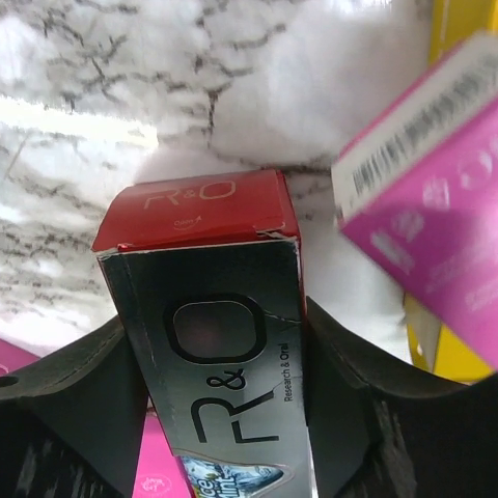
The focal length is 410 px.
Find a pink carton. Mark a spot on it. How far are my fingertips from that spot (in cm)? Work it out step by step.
Where the fingertips would meet: pixel (225, 305), depth ~ 14.9 cm
Pink carton: pixel (452, 191), depth ~ 6.0 cm
Ahead = object depth - fingertip depth = 6.0 - 14.9 = -8.9 cm
Right of the fingertips ~ 3.7 cm
Down from the fingertips ~ -2.8 cm
Total distance = sqrt(ahead**2 + right**2 + down**2) = sqrt((-8.9)**2 + 3.7**2 + (-2.8)**2) = 10.0 cm
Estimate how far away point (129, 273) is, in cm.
9.6
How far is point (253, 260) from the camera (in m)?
0.09
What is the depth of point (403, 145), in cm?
6.7
